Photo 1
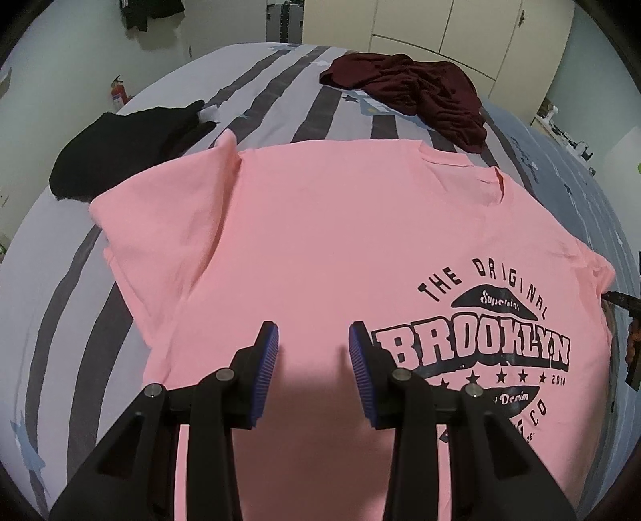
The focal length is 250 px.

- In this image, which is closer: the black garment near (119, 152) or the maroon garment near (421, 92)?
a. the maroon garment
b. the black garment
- b.
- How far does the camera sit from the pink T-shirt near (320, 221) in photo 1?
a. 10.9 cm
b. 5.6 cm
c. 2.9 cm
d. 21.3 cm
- d.
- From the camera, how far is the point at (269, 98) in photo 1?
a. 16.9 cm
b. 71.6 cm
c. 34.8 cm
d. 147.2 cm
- c.
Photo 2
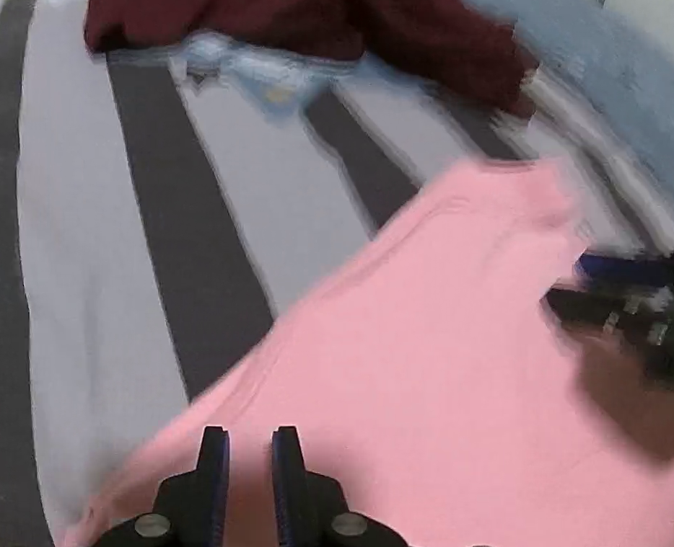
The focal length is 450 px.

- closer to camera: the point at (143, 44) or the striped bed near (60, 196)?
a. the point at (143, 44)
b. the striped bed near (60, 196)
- b.
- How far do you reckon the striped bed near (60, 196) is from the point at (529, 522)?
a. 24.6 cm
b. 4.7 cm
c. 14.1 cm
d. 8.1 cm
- a.
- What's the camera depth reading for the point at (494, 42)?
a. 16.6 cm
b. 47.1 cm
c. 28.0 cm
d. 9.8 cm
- c.
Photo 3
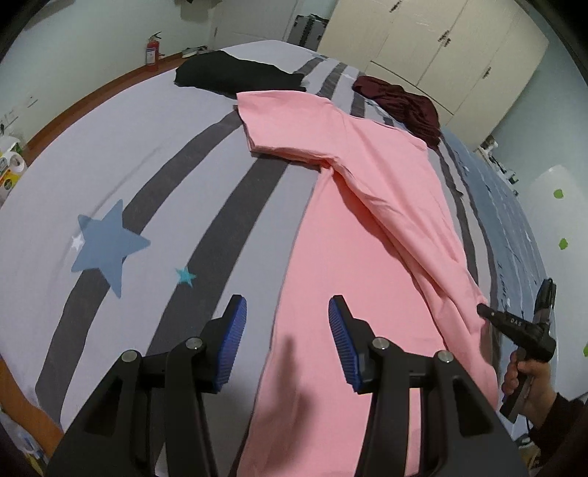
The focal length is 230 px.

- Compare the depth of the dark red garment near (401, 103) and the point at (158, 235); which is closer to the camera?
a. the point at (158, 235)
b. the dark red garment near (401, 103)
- a.
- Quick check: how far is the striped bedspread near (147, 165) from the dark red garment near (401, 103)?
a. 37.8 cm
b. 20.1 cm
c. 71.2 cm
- c.
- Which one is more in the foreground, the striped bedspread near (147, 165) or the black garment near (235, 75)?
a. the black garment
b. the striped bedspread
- b.
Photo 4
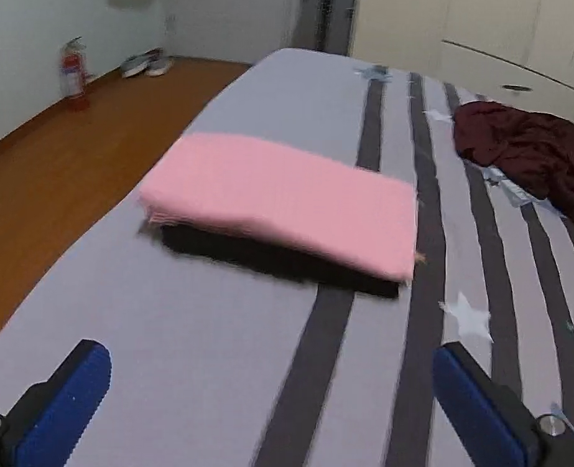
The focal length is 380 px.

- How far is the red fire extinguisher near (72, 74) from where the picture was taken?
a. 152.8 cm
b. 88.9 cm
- a.
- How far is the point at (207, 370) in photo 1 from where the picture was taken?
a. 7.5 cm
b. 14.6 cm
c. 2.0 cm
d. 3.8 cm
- b.
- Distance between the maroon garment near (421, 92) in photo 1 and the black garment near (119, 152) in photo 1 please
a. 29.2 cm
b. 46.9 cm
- b.
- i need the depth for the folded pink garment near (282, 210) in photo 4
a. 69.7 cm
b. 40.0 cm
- b.
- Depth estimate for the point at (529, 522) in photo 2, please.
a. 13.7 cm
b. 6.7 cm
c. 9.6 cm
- a.
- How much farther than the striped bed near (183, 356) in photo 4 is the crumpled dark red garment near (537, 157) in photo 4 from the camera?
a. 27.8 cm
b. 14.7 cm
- a.
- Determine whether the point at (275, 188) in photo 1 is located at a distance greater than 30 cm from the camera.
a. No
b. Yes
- a.
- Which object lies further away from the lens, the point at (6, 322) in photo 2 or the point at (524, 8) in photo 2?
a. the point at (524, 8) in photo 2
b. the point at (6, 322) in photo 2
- a.
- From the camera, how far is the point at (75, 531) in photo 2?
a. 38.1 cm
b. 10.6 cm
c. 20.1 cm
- b.
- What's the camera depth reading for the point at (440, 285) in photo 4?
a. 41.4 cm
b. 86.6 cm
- a.
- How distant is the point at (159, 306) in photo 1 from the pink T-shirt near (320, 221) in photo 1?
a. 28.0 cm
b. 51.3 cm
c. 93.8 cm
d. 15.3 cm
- d.
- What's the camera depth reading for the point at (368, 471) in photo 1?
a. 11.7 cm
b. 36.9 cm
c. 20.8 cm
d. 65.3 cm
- a.
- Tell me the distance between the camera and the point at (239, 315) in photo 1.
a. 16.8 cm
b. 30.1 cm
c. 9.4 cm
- a.
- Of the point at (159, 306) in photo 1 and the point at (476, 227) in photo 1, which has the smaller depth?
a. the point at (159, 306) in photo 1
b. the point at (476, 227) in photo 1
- a.
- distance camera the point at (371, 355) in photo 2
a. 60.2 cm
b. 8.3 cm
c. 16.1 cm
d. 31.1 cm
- c.
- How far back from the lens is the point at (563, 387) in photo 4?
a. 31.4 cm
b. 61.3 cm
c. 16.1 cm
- a.
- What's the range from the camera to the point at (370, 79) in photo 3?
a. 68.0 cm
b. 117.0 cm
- a.
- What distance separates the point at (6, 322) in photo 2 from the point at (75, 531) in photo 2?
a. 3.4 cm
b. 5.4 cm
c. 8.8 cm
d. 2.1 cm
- c.
